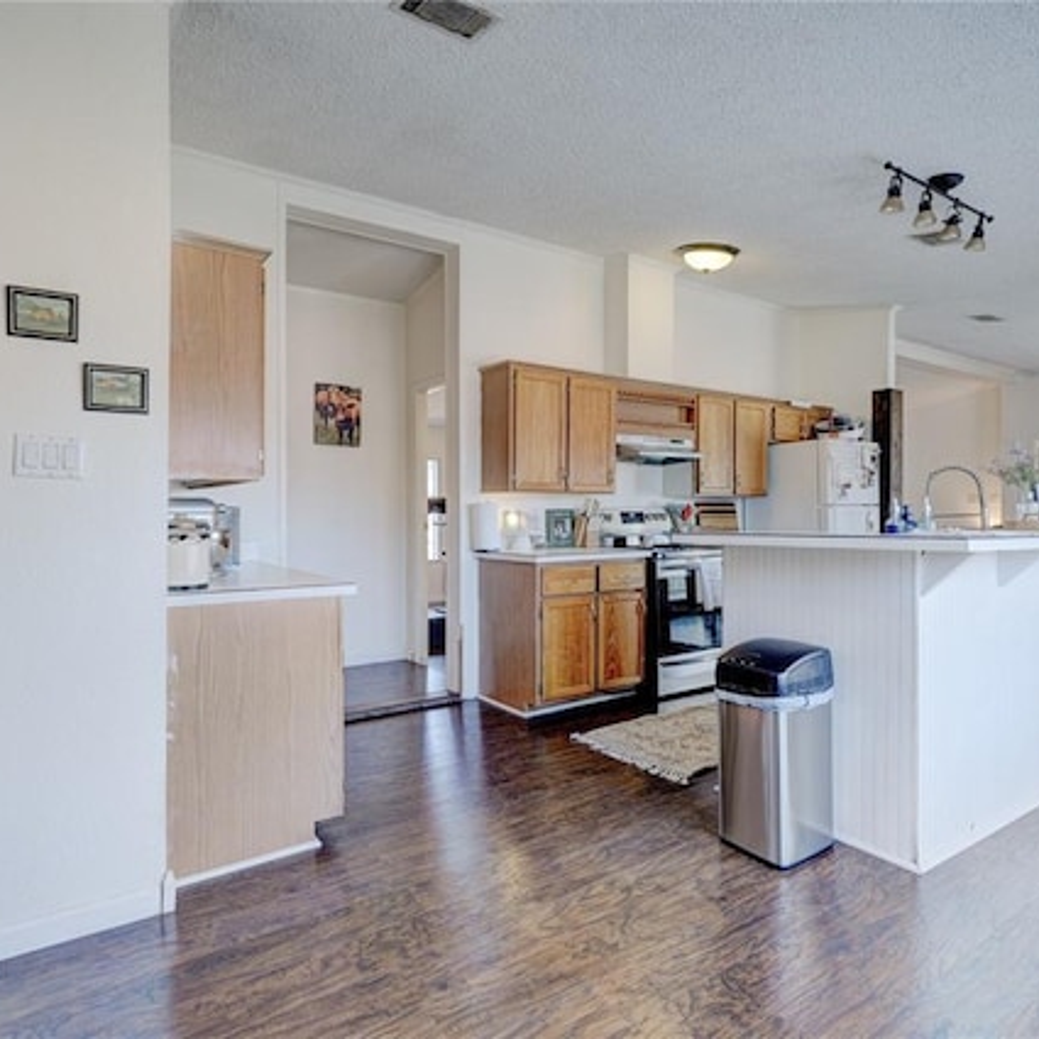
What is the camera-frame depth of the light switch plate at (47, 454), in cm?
203.5
